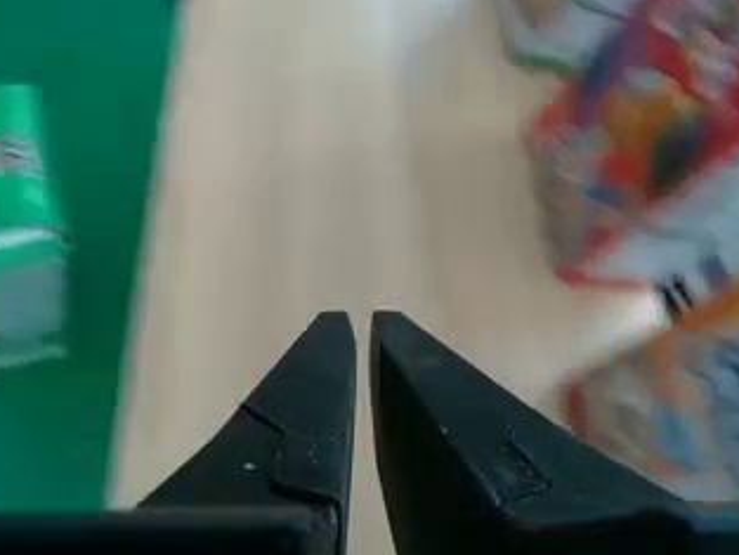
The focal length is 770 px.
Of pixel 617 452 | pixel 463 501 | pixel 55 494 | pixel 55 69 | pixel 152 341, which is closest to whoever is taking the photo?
pixel 463 501

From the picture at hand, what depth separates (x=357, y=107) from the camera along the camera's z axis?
299 mm

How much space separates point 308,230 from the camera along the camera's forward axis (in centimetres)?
26.4

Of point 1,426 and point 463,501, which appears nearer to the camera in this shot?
point 463,501

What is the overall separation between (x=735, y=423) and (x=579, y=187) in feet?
0.337

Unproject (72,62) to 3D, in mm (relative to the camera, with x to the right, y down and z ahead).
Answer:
(-176, -127, 432)

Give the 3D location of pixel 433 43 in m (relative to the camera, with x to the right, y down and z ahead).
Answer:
(0.027, -0.102, 0.331)

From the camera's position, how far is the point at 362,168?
0.285 meters

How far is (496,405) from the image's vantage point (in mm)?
78

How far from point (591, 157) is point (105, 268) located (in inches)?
9.52

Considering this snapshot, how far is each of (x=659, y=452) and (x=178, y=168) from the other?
0.572 feet

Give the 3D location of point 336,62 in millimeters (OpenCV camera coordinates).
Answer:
(-14, -87, 305)

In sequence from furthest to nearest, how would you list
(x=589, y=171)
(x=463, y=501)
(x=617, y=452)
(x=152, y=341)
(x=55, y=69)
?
1. (x=55, y=69)
2. (x=589, y=171)
3. (x=617, y=452)
4. (x=152, y=341)
5. (x=463, y=501)

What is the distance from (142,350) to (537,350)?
13.5cm

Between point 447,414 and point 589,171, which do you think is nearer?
point 447,414

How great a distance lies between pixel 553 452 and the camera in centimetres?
6.9

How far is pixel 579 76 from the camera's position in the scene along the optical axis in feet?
0.944

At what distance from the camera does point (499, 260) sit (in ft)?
0.947

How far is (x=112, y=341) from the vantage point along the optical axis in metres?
0.370

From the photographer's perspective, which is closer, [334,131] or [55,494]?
[334,131]

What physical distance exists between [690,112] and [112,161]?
29.8 cm

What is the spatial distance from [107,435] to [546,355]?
20.2 centimetres

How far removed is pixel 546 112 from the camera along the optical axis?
30.7 cm
